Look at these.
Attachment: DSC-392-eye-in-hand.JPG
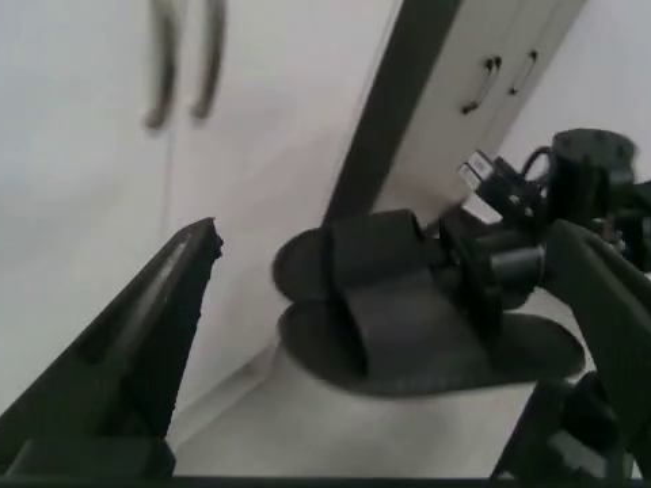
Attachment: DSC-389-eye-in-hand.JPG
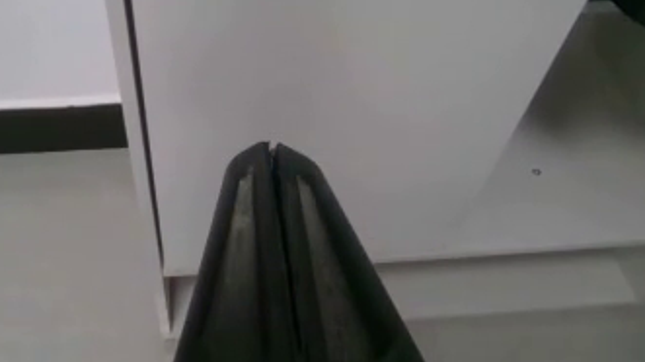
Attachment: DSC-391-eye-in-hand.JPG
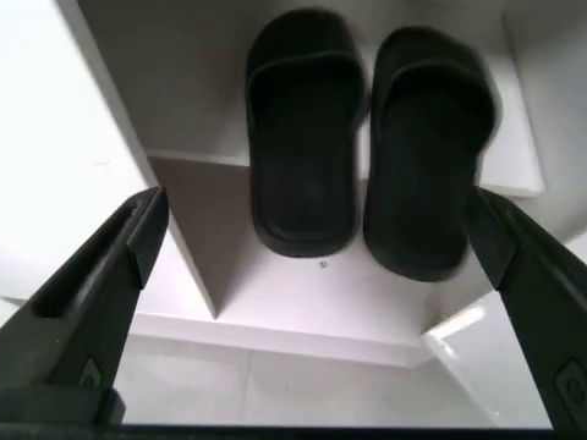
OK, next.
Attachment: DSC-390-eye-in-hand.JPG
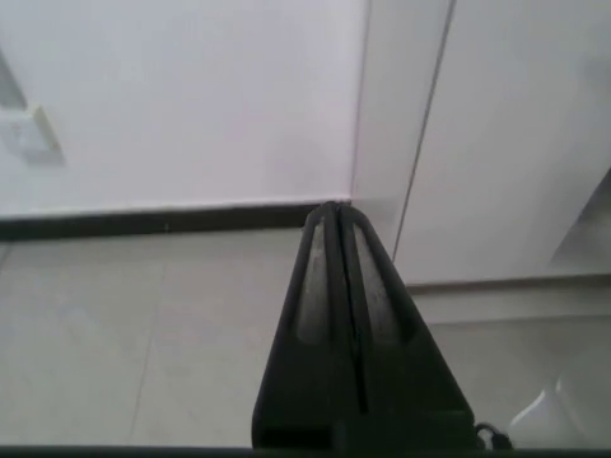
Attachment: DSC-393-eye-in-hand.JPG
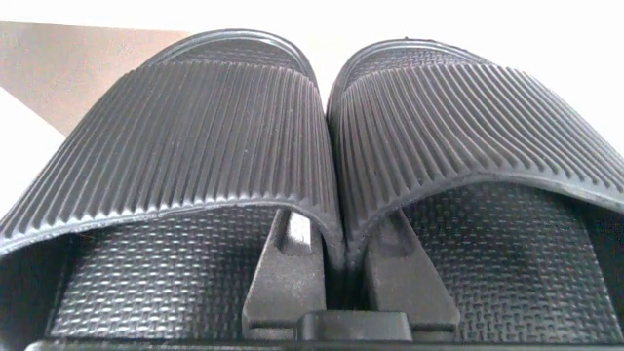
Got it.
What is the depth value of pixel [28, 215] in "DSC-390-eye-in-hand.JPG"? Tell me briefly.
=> Roughly 842 mm.
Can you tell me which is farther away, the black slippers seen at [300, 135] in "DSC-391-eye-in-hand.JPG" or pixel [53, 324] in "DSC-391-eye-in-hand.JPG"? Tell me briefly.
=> The black slippers seen at [300, 135] in "DSC-391-eye-in-hand.JPG", by depth.
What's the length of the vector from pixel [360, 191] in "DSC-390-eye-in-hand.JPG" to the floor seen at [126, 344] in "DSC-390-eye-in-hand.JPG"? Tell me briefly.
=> Roughly 518 mm in a straight line.
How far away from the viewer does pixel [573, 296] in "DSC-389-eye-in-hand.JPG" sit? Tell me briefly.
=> Estimated at 776 mm.
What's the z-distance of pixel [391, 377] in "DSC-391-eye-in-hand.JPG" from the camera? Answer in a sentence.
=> I'd estimate 604 mm.
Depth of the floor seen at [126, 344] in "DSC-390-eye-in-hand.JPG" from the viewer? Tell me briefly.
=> Approximately 743 mm.
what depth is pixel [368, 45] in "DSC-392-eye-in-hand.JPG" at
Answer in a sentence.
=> It's about 502 mm away.
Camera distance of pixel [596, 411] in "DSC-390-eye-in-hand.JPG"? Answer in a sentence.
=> The camera is 711 mm from pixel [596, 411] in "DSC-390-eye-in-hand.JPG".
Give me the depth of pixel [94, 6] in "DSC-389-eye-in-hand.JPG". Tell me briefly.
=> Close to 630 mm.
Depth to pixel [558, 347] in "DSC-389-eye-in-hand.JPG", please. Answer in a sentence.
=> I'd estimate 744 mm.
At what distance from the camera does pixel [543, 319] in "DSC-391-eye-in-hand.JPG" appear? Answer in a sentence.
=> Its depth is about 93 mm.
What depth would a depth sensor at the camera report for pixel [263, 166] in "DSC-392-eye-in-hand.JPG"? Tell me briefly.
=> Roughly 477 mm from the viewpoint.
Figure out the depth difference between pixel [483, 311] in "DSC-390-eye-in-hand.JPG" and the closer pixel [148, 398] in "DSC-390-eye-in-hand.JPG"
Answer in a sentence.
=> Pixel [483, 311] in "DSC-390-eye-in-hand.JPG" is farther by 133 mm.
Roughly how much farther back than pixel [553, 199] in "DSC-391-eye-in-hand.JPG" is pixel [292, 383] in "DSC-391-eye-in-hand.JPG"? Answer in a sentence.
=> That's about 328 mm.
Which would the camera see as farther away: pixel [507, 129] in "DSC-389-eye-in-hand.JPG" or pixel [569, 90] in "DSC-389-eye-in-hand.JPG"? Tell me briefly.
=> Farther: pixel [569, 90] in "DSC-389-eye-in-hand.JPG"
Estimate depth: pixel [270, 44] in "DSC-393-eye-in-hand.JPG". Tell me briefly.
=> 163 mm.
